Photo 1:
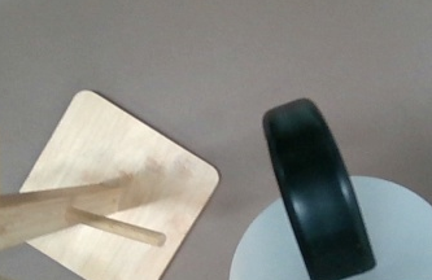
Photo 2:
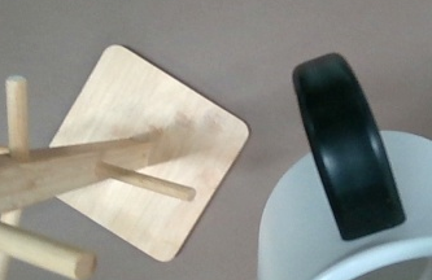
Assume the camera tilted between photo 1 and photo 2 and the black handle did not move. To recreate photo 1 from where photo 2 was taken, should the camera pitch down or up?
Up
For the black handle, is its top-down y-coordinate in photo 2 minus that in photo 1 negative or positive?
Negative
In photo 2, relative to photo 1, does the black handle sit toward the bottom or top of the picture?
Top
